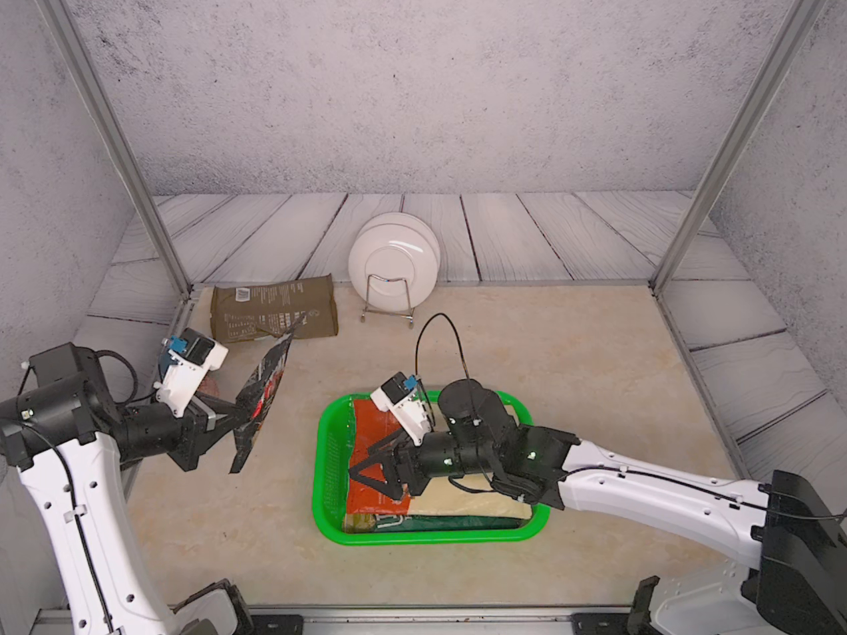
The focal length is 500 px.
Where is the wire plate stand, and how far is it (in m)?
(408, 312), 1.142 m
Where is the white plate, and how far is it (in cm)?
(395, 258), 108.3 cm
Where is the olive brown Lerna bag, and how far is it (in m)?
(275, 308), 1.170 m
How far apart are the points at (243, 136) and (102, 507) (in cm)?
77.6
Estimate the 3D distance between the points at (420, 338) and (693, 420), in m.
0.689
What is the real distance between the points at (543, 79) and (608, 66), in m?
0.113
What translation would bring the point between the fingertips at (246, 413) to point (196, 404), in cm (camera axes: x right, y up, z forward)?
-3.2, 2.5, -8.3
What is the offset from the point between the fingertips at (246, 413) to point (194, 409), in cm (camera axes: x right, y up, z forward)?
-2.8, 2.1, -9.7
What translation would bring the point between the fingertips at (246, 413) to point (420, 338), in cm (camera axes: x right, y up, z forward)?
22.3, 9.7, -0.7
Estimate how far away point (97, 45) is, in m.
0.851
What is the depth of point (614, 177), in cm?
105.4
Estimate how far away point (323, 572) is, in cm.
81.9
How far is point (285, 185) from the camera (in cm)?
106.1
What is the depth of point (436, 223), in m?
1.127
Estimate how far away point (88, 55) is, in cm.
86.1
